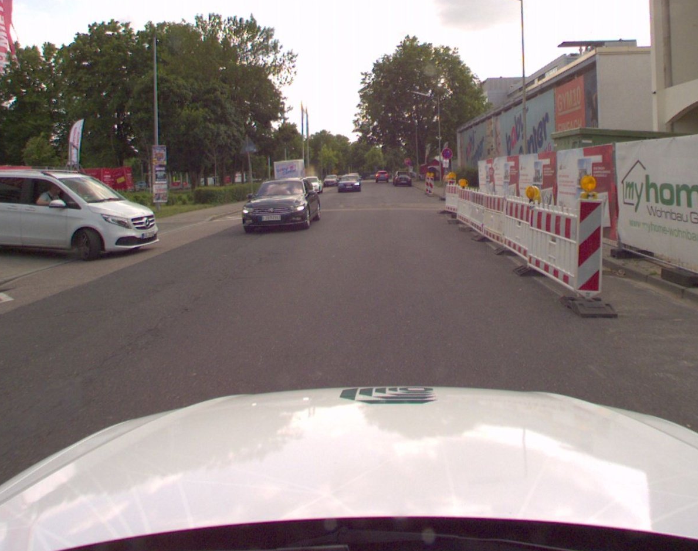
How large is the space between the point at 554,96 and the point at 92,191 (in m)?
29.5

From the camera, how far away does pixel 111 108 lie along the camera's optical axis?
64306 millimetres

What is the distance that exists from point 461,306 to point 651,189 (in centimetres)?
399

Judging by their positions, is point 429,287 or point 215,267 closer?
point 429,287

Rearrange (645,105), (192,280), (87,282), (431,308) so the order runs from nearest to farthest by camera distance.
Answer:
1. (431,308)
2. (192,280)
3. (87,282)
4. (645,105)

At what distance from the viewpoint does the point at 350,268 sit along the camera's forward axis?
370 inches

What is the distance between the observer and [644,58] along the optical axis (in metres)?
25.8

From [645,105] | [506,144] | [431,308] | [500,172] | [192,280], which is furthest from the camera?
[506,144]

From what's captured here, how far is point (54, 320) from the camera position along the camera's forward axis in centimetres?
684

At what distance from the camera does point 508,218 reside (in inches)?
414

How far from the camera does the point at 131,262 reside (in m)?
11.8

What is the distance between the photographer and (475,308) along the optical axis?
21.6ft

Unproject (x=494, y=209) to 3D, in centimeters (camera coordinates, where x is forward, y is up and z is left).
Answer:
(1156, 136, -301)

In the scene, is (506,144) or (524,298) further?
(506,144)

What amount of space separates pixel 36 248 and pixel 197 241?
12.0 ft

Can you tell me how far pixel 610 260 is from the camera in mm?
9735

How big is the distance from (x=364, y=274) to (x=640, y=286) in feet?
13.1

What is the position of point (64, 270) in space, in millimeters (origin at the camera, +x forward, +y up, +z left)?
(11616, 170, 5560)

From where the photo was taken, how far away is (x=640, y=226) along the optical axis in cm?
892

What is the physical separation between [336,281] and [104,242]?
7.17 meters

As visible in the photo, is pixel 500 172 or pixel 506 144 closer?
pixel 500 172

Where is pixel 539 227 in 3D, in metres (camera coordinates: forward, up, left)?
(8.16, 0.70, -2.77)

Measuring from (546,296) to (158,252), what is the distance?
897 centimetres
